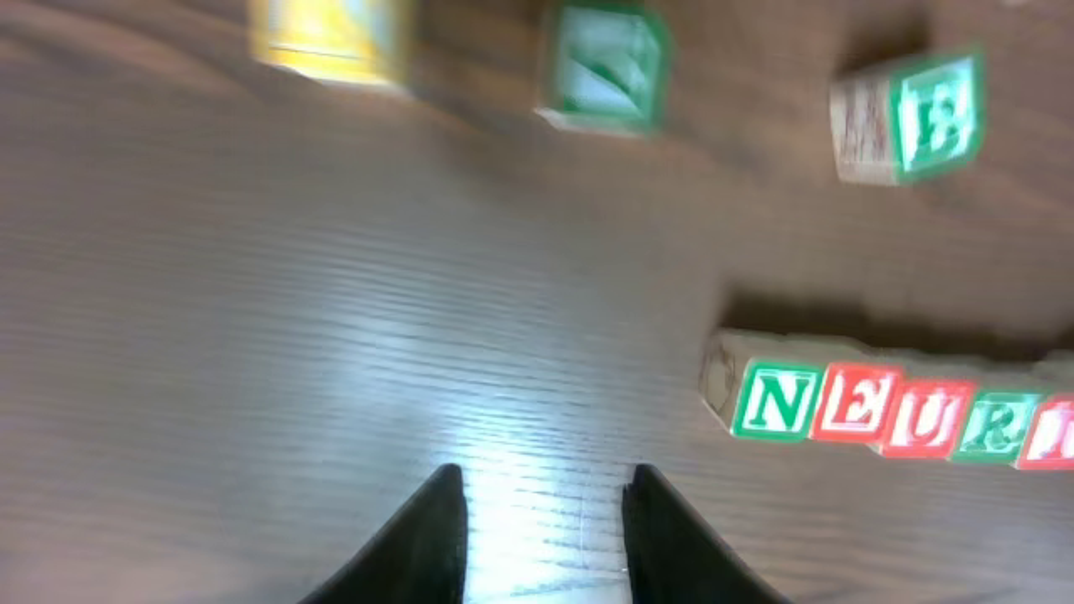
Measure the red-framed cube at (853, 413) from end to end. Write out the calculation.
Physical size: about 3.1 cm
Edge pixels: (846, 442), (866, 364)
Size in the image = sqrt((866 - 846)^2 + (442 - 364)^2) = 81 px
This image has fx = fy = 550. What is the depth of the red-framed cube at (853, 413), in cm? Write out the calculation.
Depth = focal length * physical size / size in the image = 550 * 3.1 / 81 = 21.0 cm
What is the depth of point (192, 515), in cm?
21.2
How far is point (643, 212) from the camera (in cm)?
20.0
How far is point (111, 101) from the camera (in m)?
0.170
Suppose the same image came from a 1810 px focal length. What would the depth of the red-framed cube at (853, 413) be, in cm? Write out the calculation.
Depth = focal length * physical size / size in the image = 1810 * 3.1 / 81 = 69.3 cm
